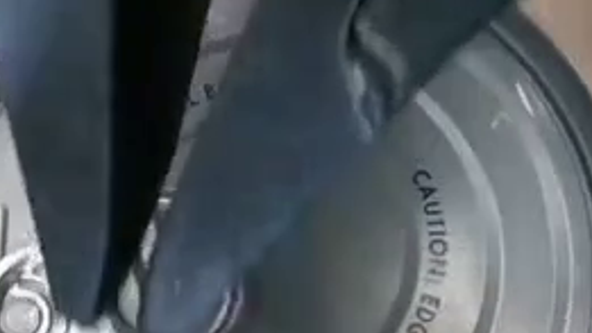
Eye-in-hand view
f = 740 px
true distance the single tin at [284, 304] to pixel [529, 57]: 0.040 meters
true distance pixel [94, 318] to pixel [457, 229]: 0.043 meters
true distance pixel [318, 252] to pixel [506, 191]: 0.022 meters
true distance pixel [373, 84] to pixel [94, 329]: 0.048 meters
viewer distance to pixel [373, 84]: 0.051 meters
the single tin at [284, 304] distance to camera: 0.085 meters
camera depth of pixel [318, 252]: 0.087 meters
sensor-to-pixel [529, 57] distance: 0.089 meters
